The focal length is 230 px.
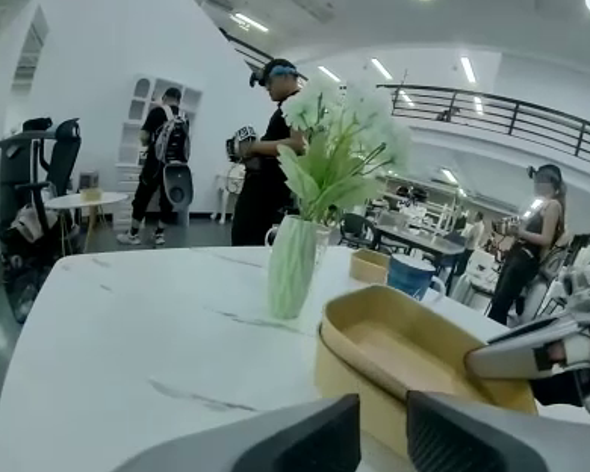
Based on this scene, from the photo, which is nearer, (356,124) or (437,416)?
(437,416)

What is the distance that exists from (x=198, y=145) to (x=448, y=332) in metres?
4.006

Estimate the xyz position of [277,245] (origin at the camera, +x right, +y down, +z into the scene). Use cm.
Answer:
(-2.0, 1.1, 27.5)

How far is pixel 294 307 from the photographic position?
284 millimetres

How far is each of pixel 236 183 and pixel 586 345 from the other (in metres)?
4.018

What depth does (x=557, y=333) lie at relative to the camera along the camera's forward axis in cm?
7.6

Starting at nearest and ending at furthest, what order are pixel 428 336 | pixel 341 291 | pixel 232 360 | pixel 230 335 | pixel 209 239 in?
pixel 428 336 → pixel 232 360 → pixel 230 335 → pixel 341 291 → pixel 209 239

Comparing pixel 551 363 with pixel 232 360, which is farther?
pixel 232 360

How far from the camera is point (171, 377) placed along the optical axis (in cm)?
17.8

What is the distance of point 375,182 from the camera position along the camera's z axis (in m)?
0.258

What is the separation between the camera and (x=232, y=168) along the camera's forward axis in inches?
157.04

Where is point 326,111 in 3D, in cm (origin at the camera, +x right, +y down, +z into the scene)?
(2.7, -13.9, 24.9)

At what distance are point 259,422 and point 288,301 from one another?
0.209 m

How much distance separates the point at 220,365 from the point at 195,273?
212mm

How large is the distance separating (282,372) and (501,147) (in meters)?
4.677

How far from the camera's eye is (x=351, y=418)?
7.9cm

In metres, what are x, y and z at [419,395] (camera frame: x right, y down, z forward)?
(0.051, 0.071, 0.074)

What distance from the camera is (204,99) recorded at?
3390mm

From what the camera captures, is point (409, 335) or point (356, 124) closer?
point (409, 335)

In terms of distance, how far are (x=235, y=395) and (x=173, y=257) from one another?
0.322m

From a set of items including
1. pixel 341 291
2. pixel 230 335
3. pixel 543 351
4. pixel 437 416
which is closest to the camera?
pixel 437 416

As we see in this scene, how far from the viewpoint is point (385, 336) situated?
19.3cm

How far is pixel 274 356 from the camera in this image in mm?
220
